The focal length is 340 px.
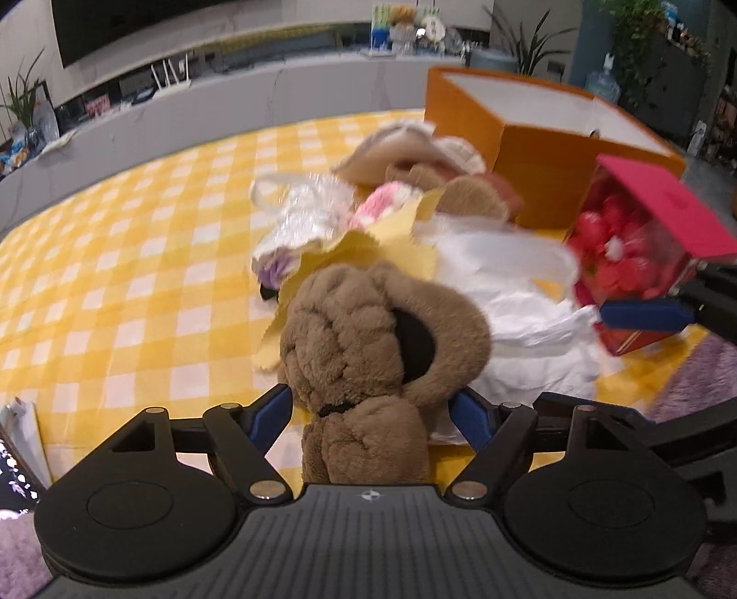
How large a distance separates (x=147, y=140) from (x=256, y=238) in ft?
5.085

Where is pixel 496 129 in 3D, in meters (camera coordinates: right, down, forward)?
(0.105, -0.148, 0.243)

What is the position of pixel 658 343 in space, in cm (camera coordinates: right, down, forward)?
(26.6, 3.3, 23.3)

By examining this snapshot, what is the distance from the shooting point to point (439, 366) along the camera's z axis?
0.460ft

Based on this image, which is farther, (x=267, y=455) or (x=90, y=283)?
(x=90, y=283)

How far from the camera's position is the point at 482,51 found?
4.084ft

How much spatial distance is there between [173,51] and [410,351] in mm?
1913

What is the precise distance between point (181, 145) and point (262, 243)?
159.0 cm

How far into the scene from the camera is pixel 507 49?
1531mm

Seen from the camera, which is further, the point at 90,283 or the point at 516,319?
the point at 90,283

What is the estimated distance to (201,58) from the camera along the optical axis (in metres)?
1.229

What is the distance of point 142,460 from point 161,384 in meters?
0.184

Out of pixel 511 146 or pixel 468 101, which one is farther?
pixel 468 101

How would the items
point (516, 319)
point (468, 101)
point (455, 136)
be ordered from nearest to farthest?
point (516, 319) < point (468, 101) < point (455, 136)

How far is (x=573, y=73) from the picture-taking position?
169.1 centimetres

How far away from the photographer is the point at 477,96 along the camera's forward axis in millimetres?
386

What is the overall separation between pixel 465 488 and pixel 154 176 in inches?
21.24

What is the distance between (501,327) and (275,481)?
0.142m

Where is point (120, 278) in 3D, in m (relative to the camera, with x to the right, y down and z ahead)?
(-0.255, -0.031, 0.283)

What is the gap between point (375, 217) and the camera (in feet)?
0.837

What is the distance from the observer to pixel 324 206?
0.253 m

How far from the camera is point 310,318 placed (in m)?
0.164

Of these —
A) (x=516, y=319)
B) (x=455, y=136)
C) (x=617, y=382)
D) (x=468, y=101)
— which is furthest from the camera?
(x=455, y=136)
